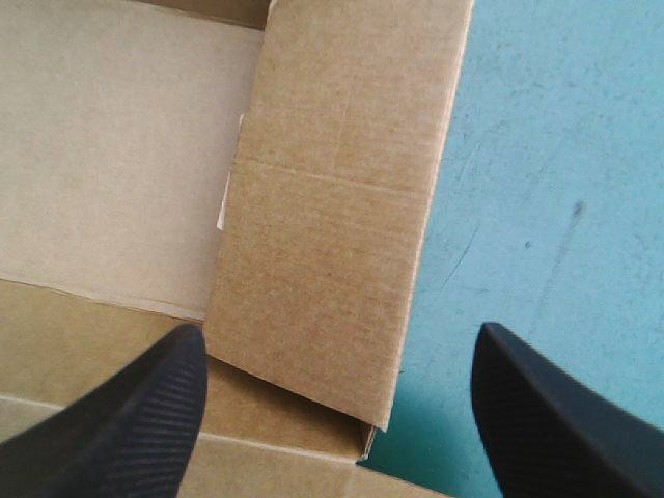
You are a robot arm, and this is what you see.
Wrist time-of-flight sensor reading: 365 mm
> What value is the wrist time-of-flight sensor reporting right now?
The wrist time-of-flight sensor is reporting 365 mm.
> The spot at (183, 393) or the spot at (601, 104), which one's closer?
The spot at (183, 393).
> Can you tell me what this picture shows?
An open, empty-looking cardboard box sits on a worn teal-blue surface, with two dark gripper fingers reaching in from the bottom of the view.
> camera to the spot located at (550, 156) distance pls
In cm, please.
Close to 31.3 centimeters.
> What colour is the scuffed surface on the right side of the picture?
Teal blue
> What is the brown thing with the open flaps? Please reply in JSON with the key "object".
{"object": "cardboard box"}
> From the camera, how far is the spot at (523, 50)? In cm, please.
The spot at (523, 50) sits about 31.7 centimeters away.
